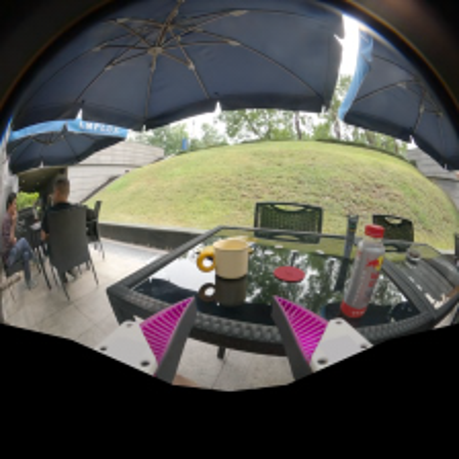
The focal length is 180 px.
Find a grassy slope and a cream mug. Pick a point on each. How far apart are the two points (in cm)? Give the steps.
Grassy slope: at (212, 187), depth ≈ 392.0 cm
Cream mug: at (230, 257), depth ≈ 42.3 cm
Difference in the image plane ≈ 107.2 cm
Depth difference = 392.0 - 42.3 = 349.7 cm
Total distance = √(difference in the image plane² + depth difference²) = √(107.2² + 349.7²) = 365.8 cm
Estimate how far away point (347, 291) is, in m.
0.274
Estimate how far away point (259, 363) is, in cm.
82.6
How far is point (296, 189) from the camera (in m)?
3.395
